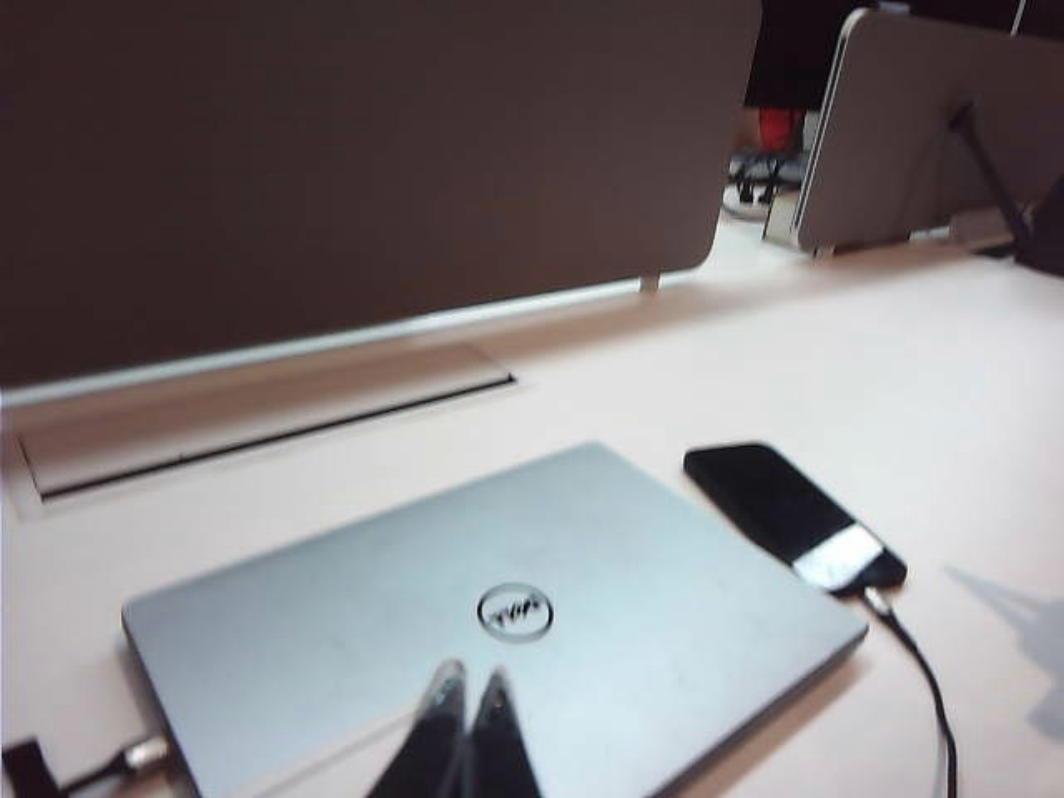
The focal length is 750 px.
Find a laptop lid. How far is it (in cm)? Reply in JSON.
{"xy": [659, 632], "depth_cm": 39.5}
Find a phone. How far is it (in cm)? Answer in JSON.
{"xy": [770, 499], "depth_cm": 53.5}
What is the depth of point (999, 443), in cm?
67.4
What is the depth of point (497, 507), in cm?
48.0
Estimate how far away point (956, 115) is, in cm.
124.2
